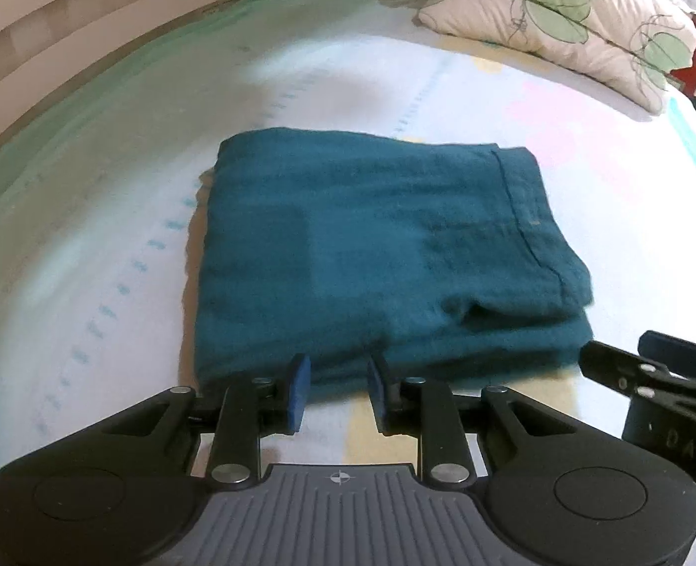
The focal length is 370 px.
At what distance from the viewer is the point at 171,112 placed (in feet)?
1.504

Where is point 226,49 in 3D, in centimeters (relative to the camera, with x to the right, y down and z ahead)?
(-23.5, -45.8, 59.7)

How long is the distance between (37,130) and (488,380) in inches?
31.20

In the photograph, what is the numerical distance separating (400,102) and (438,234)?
11.19 inches

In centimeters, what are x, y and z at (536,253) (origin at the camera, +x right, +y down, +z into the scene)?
(14.3, -2.2, 25.5)

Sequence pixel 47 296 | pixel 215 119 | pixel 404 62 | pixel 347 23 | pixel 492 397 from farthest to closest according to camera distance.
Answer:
pixel 347 23 > pixel 404 62 > pixel 215 119 > pixel 47 296 > pixel 492 397

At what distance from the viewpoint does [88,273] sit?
0.924ft

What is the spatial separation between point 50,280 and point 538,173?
46.9 centimetres

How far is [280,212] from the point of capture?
0.894 ft

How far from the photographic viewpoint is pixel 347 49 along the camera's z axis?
1.885ft

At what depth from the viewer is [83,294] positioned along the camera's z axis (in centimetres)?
26.8

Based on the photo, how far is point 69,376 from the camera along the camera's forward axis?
0.737ft

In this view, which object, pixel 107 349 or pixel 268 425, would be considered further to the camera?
pixel 107 349

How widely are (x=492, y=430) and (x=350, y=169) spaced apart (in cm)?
24.9

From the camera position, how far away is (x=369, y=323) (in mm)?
219

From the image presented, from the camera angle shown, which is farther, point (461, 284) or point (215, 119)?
point (215, 119)

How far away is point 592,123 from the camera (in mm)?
469

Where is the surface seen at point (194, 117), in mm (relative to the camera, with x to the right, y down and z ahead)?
(-211, -229, 447)

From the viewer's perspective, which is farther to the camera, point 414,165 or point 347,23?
point 347,23

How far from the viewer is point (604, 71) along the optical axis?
1.785 ft

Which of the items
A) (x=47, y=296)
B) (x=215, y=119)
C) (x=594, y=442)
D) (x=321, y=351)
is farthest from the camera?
(x=215, y=119)

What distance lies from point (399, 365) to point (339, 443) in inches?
2.35

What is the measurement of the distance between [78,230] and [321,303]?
0.953 ft
